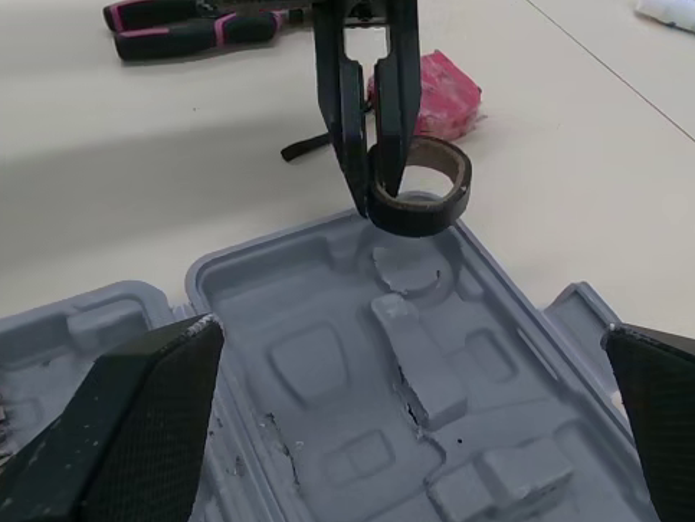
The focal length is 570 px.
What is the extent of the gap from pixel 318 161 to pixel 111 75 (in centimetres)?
13.8

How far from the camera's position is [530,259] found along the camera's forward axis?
0.857 ft

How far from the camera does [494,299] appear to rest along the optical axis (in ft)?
0.749

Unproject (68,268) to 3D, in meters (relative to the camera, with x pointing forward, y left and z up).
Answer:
(0.244, 0.119, -0.003)

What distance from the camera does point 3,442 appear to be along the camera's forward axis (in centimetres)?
18.7

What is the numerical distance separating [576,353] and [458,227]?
0.240 feet

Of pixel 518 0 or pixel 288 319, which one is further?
pixel 518 0

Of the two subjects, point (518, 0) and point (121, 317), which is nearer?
point (121, 317)

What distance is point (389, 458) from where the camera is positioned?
0.624 feet

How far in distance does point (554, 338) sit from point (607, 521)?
67mm

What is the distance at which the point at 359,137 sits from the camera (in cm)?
19.9

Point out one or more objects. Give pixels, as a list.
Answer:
- pink tape measure [430,94]
- roll [422,187]

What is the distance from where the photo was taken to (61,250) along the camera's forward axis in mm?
250

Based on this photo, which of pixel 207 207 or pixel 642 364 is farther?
pixel 207 207

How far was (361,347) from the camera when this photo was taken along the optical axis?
0.217 m

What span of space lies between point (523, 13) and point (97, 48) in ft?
0.960

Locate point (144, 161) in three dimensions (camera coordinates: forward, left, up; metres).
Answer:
(0.287, 0.101, 0.049)

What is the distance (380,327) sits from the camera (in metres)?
0.218
